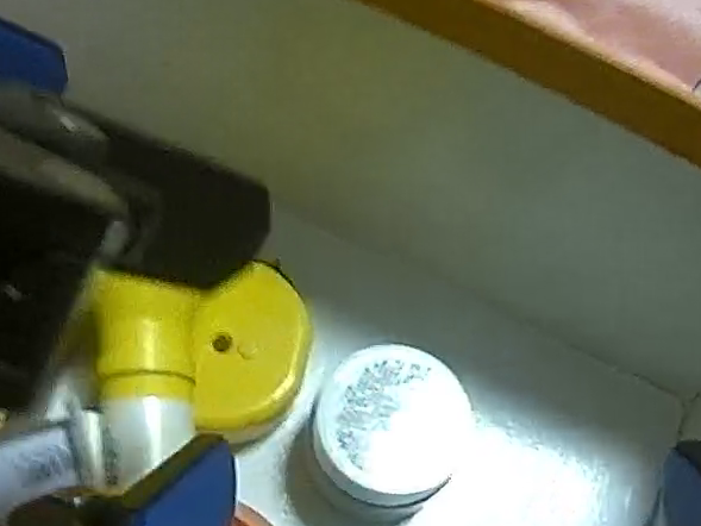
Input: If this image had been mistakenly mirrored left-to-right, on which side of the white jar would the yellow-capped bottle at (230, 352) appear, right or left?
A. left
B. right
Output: B. right
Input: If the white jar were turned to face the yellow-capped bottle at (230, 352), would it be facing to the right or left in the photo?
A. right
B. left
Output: B. left
